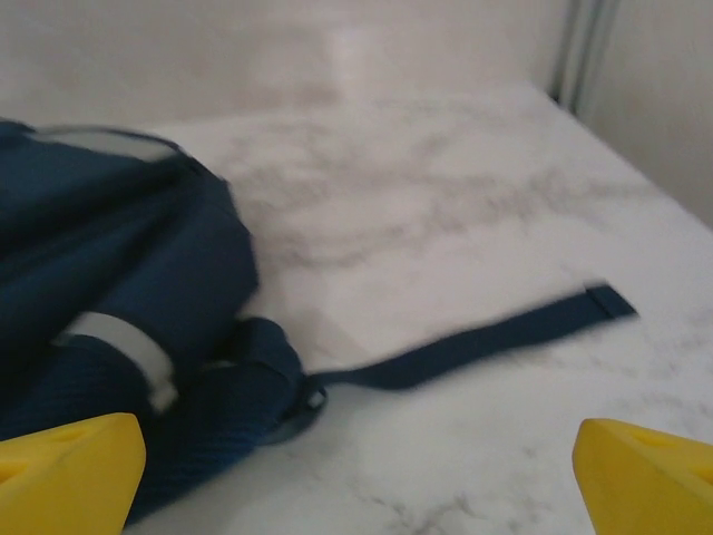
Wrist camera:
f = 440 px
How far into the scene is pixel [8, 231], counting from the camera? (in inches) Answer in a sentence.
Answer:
From where the picture was taken, pixel [8, 231] is about 6.9 in away.
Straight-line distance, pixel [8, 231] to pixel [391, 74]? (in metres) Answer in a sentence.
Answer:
Measured point to point, pixel [8, 231] and pixel [391, 74] are 0.379 m apart.
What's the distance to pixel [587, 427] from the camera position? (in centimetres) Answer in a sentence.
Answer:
Pixel [587, 427] sits 8.9 cm from the camera.
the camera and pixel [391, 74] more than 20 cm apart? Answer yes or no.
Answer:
Yes.
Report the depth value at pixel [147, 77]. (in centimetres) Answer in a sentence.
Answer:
The range from the camera to pixel [147, 77] is 42.5 cm.
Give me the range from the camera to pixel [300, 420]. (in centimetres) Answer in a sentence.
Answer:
The estimated depth of pixel [300, 420] from the camera is 18.5 cm.
